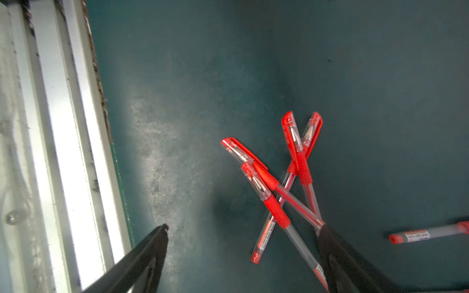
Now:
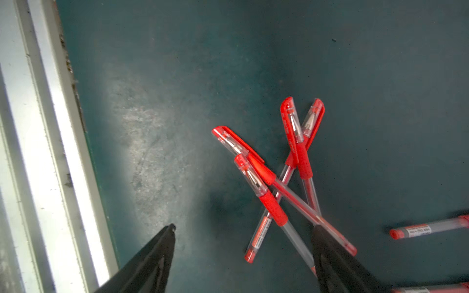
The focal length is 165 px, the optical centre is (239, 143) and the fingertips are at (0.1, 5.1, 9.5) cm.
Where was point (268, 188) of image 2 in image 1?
[272, 193]
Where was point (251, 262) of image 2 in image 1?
[257, 262]
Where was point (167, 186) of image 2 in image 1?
[181, 191]
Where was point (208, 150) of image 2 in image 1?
[218, 158]
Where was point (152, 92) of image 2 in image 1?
[169, 108]
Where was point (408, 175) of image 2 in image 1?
[405, 182]
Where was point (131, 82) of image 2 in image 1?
[151, 100]
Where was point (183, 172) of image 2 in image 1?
[195, 178]
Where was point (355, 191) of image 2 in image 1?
[353, 197]
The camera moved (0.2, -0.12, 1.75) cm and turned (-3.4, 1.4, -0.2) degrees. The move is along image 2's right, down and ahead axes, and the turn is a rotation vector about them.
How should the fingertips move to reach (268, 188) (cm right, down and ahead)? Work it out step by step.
In image 1: (272, 193)
Lens distortion: small
Corrected for the turn = (272, 193) rotated by (3.4, -1.4, 0.2) degrees = (267, 182)
Parallax in y = 182 − 188 = -6 px, too small to triangulate
Estimated depth ≈ 15.1 cm
Right of the camera ≈ 2.7 cm
Down from the camera ≈ 3.9 cm
From the fingertips = (right, down, depth) − fingertips = (2.7, 3.9, 15.1) − (0.1, 5.1, 9.5) = (2.6, -1.2, 5.6) cm
Between the fingers? no
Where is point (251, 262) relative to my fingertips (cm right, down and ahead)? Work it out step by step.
In image 1: (257, 262)
Lens distortion: small
Corrected for the turn = (257, 262) rotated by (3.4, -1.4, 0.2) degrees = (252, 248)
Parallax in y = 248 − 262 = -14 px
Pixels from centre = 248 − 143 = 105 px
Depth = (focal length × move down − pixels from centre × move ahead) / parallax = (165 × (-0.12) − 105 × 1.75) / (-14) = (-19.8 − 183.75) / (-14) = -203.55 / (-14) = 14.5 cm
Right of the camera ≈ 1.1 cm
Down from the camera ≈ 9.7 cm
From the fingertips = (right, down, depth) − fingertips = (1.1, 9.7, 14.5) − (0.1, 5.1, 9.5) = (1.0, 4.6, 5.0) cm
Between the fingers? no
